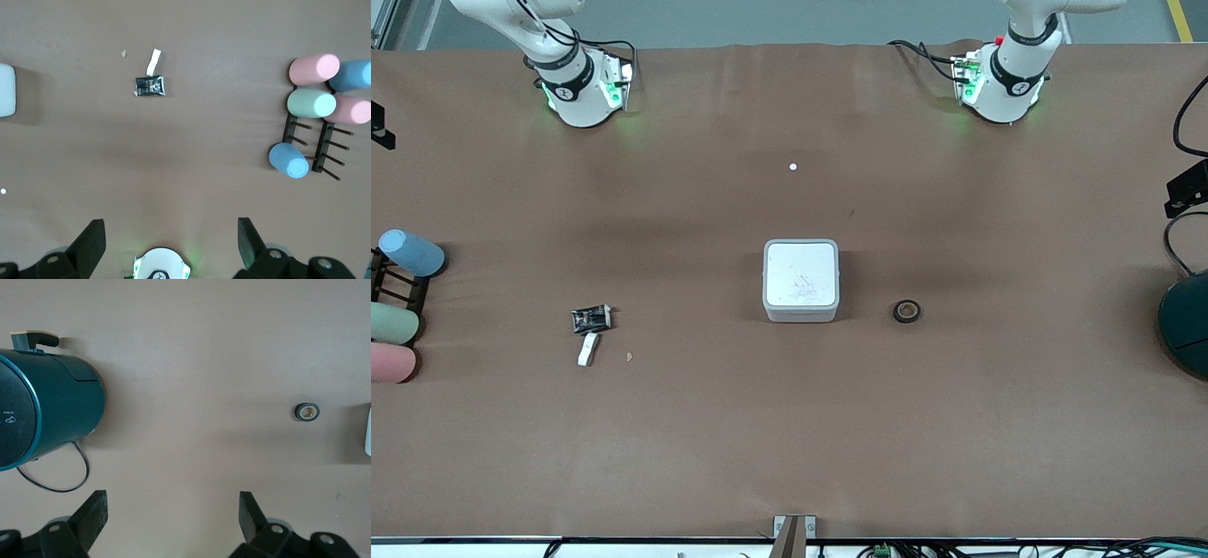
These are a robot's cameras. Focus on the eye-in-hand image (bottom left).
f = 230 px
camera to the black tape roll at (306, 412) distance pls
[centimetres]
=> Estimated at 58.6 centimetres.
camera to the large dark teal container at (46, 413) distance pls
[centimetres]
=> Estimated at 39.3 centimetres.
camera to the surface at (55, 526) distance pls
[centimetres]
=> Estimated at 10.7 centimetres.
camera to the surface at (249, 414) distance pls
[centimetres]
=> Estimated at 59.8 centimetres.
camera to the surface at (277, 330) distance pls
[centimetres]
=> Estimated at 55.9 centimetres.
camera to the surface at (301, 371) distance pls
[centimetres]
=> Estimated at 57.2 centimetres.
